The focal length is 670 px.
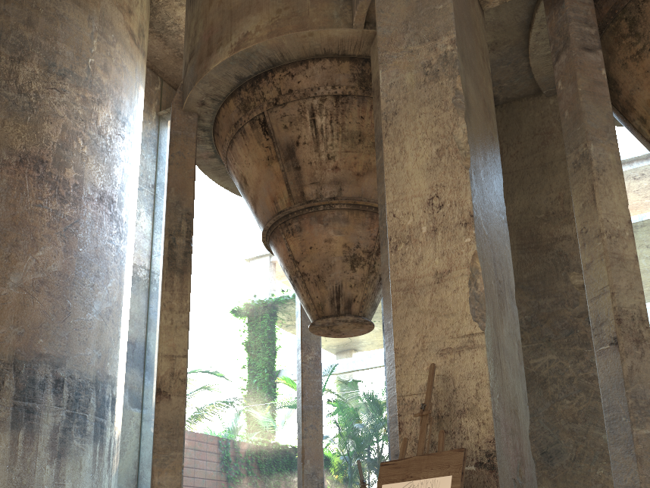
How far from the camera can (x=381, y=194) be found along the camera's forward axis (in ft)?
22.5

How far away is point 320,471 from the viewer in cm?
925

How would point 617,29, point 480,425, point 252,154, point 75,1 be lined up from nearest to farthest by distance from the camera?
point 480,425 → point 617,29 → point 252,154 → point 75,1

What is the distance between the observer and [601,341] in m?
5.27

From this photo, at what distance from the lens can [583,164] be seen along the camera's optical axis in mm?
5857

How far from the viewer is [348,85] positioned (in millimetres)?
7907

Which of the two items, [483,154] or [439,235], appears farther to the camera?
[483,154]

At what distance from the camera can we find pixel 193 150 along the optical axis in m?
8.53

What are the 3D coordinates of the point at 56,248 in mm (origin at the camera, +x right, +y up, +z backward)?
(-3833, -70, -9649)

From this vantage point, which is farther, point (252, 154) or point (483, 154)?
point (252, 154)

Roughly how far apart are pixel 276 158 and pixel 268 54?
3.71ft

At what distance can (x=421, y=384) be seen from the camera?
4.23 metres

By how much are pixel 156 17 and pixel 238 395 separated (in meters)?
13.3

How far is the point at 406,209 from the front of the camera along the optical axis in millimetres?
4795

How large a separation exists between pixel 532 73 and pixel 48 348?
7196mm

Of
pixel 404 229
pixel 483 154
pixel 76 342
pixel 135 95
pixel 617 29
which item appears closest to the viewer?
pixel 404 229

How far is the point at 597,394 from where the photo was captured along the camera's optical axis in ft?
23.1

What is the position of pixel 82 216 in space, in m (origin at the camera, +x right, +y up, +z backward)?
(-3.65, 0.40, -10.23)

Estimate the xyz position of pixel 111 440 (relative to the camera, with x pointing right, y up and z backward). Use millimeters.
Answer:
(-3272, -2993, -9921)

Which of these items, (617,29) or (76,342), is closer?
(617,29)

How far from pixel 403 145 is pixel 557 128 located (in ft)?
13.5

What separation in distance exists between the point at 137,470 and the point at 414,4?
1022 cm

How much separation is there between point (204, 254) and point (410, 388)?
22466 millimetres
